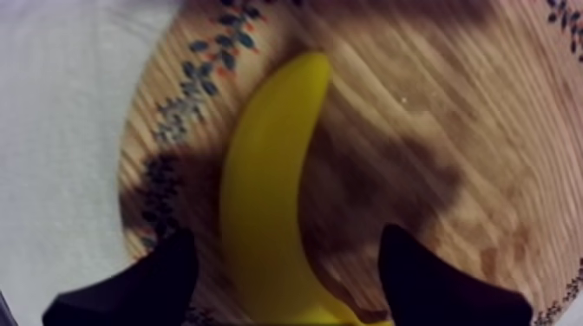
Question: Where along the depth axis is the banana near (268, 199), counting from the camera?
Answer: 12.1 cm

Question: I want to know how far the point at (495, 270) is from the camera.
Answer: 16.6 cm

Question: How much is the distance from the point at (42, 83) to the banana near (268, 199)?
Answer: 12.7 cm

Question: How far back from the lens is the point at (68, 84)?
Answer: 12.8 cm

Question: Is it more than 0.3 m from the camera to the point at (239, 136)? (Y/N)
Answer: N

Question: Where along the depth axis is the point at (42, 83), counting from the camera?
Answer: 12.7 cm

